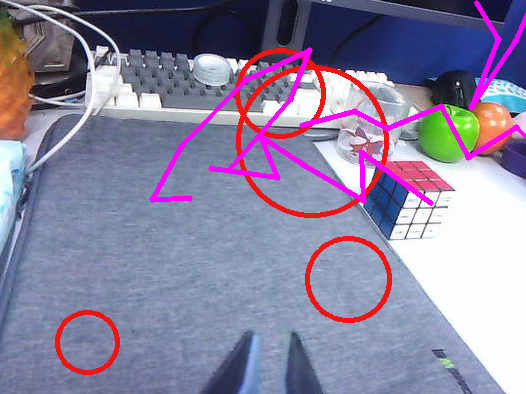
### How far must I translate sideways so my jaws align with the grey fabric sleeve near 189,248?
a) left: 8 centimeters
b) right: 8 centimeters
a) left: 8 centimeters

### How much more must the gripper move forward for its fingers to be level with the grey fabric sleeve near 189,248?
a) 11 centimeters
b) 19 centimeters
b) 19 centimeters

